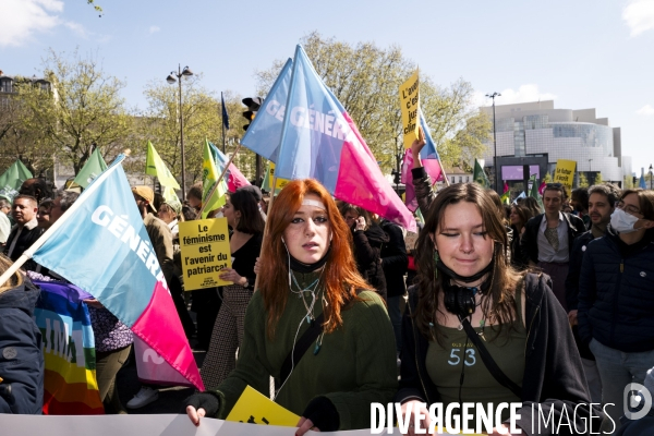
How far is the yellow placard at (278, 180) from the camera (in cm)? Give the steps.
Edge pixels: (269, 162), (287, 183)
Real size ≈ 29.5 cm
Size in the image = √((287 - 269)² + (183 - 162)²) = 28 px
Focal length ≈ 550 px
Depth = focal length · real size / size in the image = 550 · 29.5 / 28 = 579.5 cm
